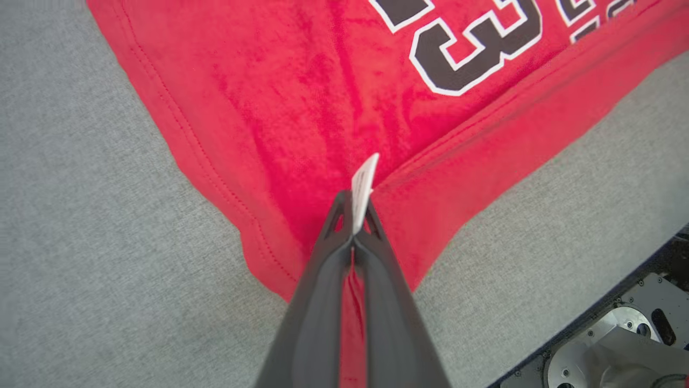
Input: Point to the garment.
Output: (302,96)
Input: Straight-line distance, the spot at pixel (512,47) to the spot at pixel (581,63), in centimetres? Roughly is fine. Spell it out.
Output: Four centimetres.
